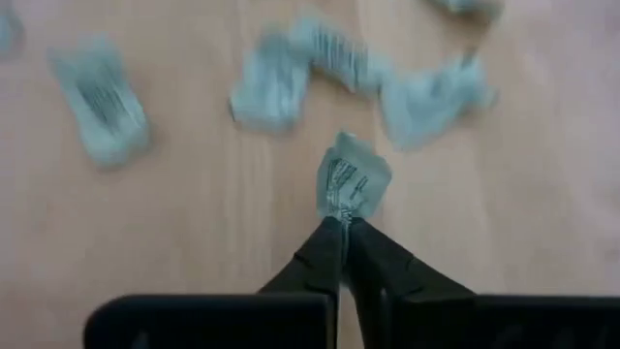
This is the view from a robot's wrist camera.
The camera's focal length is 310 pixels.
**In the wrist camera's image, what's the vertical gap between the pale green sachet near (87, 67) and the gripper's pointing direction? I need it in cm.**
up 5 centimetres

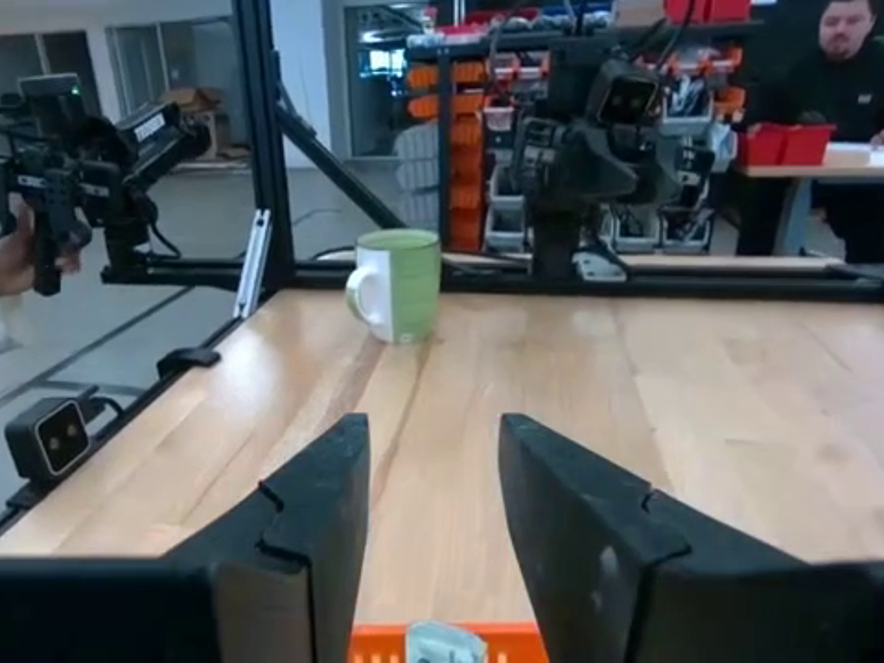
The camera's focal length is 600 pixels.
**In the wrist camera's image, what's the vertical gap between the orange tray near (512, 638) and the gripper's pointing direction? I need it in cm.**
down 13 centimetres

